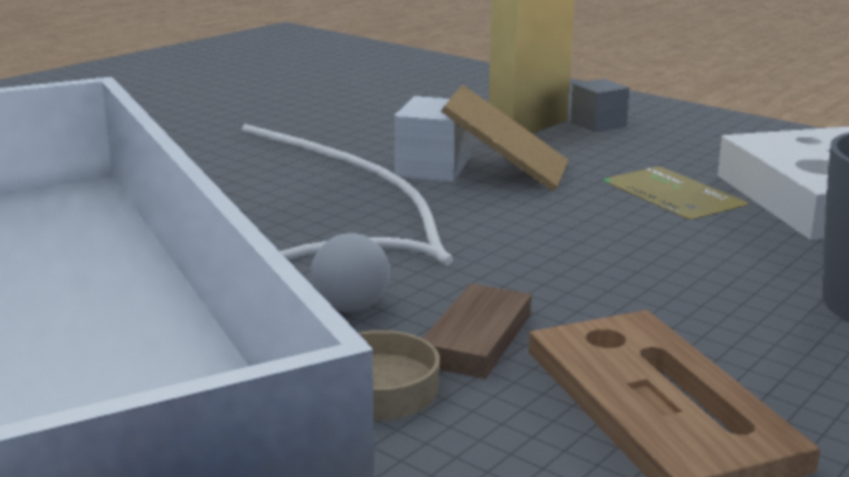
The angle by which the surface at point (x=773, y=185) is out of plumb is 0°.
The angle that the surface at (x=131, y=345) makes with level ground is 0°.
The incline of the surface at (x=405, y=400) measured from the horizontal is 88°.
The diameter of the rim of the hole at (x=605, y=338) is 0.02 m.
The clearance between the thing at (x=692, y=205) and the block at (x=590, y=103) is 0.09 m.
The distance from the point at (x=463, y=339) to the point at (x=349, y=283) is 0.07 m.
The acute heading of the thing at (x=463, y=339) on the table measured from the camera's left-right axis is 67°.
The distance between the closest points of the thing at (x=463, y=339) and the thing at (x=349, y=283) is 0.04 m.
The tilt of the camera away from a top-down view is 67°.
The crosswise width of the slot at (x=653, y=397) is 0.01 m.
